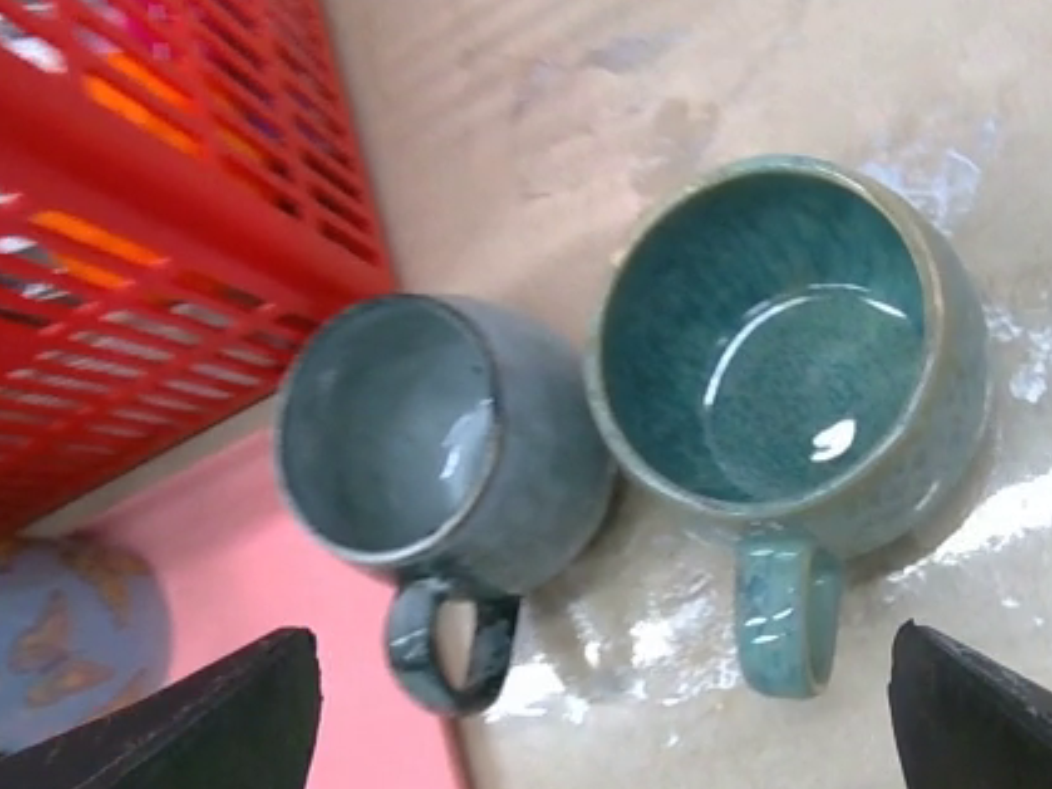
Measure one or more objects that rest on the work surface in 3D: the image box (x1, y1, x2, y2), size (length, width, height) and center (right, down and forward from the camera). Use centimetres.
- green ceramic mug: [588, 156, 989, 699]; [12.0, 9.5, 8.5]; [8.2, 0.7, 27.3] cm

